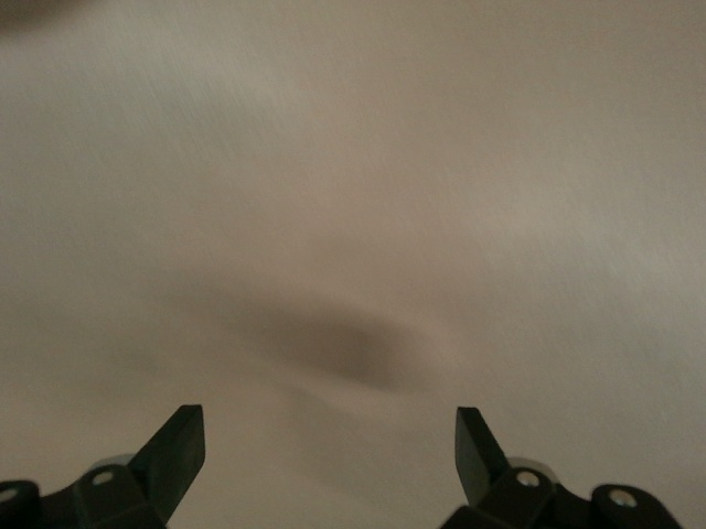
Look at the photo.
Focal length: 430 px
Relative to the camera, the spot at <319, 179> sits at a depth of 17 cm.
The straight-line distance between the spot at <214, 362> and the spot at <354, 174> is 10 cm.
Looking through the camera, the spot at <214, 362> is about 19 cm away.
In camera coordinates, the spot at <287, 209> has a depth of 18 cm.
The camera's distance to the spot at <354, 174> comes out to 17 cm.
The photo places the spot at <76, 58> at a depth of 17 cm.
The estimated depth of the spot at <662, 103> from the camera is 16 cm.
